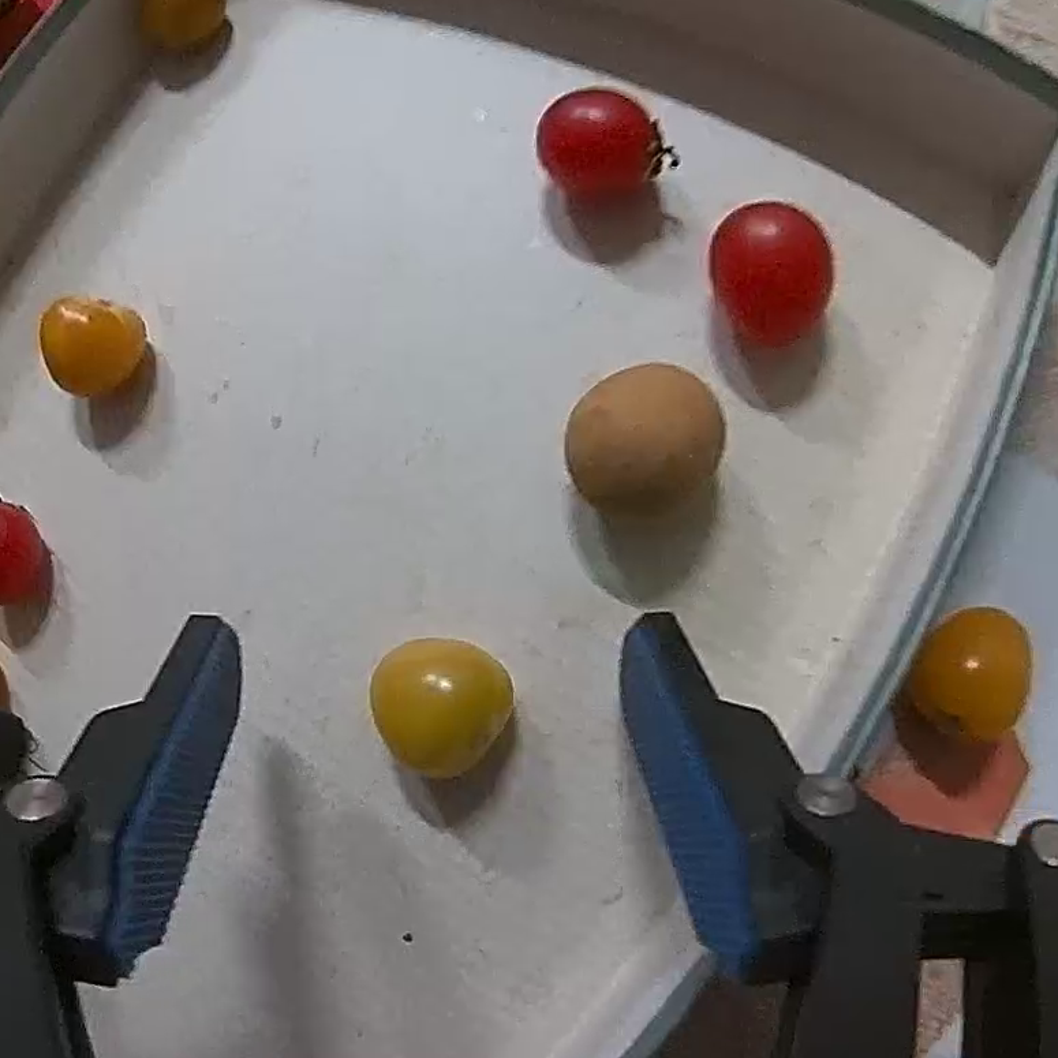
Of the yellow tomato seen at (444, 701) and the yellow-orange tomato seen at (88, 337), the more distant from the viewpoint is the yellow-orange tomato.
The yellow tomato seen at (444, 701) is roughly 0.021 m across.
